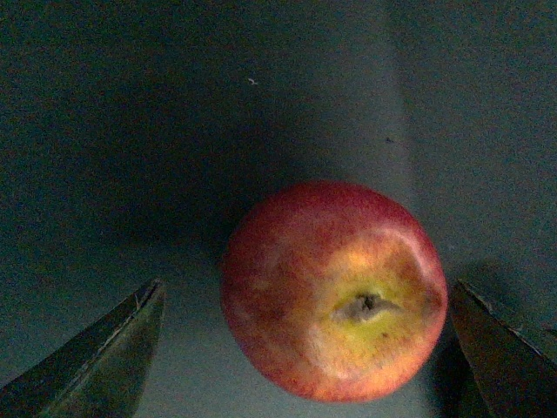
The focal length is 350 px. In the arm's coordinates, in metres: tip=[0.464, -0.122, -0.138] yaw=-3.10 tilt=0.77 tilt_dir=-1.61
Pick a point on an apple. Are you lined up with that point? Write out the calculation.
Apple: pixel (333, 289)
Where the gripper would land if it went straight down: (305, 290)
Error right in the image ≈ 0.006 m
Error up in the image ≈ 0.001 m
Image right, in the arm's axes = (cos(yaw), sin(yaw)) = (cos(-3.10), sin(-3.10)) = (-0.999, -0.042)
Image up, in the arm's axes = (-sin(yaw), cos(yaw)) = (0.042, -0.999)
Move = error right × image right + error up × image up = 0.006 × (-0.999, -0.042) + 0.001 × (0.042, -0.999) = (-0.006, -0.001) m
Target = tip + move = (0.464, -0.122) + (-0.006, -0.001) = (0.458, -0.123) m
Distance to move = √((-0.006)² + (-0.001)²) = 0.006 m
Lined up (within 0.02 m)? 0.006 < 0.02, so yes
